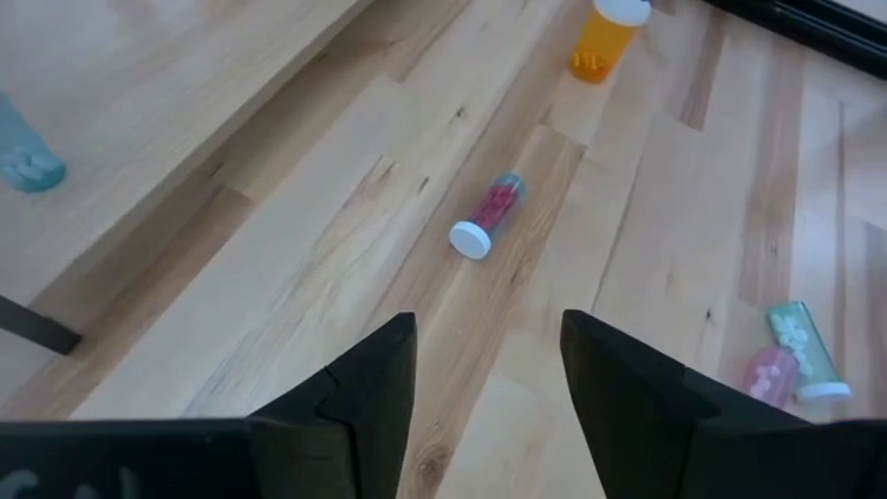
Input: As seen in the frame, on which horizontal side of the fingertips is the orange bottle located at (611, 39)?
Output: right
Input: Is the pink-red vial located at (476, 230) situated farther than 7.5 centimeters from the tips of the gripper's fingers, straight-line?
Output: Yes.
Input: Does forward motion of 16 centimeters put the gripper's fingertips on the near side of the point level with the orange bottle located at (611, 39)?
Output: Yes.
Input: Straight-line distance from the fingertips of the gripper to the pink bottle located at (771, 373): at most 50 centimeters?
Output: Yes.
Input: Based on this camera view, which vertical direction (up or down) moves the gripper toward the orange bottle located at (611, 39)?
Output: up
